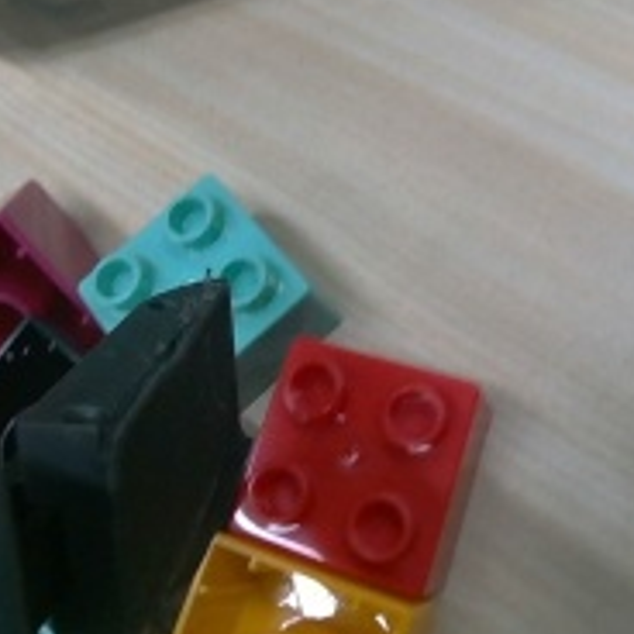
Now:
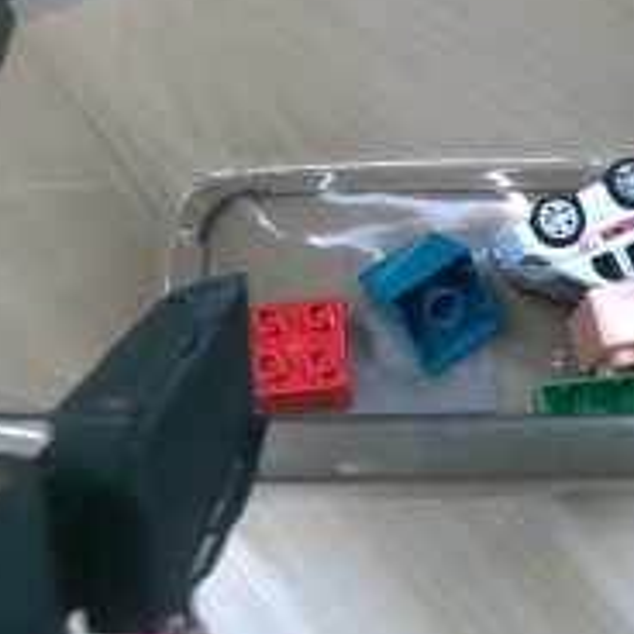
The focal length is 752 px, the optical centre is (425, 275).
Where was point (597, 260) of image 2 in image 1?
out of view
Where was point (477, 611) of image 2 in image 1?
[461, 73]
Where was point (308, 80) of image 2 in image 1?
out of view
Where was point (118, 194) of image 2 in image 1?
out of view
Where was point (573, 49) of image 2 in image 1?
out of view
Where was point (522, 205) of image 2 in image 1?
out of view
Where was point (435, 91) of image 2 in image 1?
out of view
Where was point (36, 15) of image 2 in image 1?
out of view
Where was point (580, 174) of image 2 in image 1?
out of view
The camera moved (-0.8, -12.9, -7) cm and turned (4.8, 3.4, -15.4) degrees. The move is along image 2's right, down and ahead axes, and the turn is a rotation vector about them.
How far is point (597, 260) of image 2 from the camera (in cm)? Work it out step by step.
Match in image 1: out of view, so can't triangulate
Depth: about 23.7 cm
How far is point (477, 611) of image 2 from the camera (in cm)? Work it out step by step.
Match in image 1: (461, 73)
Lens distortion: small
Without the rotation = (461, 73) rotated by (-4.8, -3.4, 15.4) degrees = (460, 149)
Parallax in y = 149 - 611 = -462 px
Pixels from centre = 149 - 275 = -126 px
Depth = (focal length * move down - pixels from centre * move ahead) / parallax = (752 * (-12.9) - (-126) * (-7)) / (-462) = (-9700.8 - 882) / (-462) = -10582.8 / (-462) = 22.9 cm
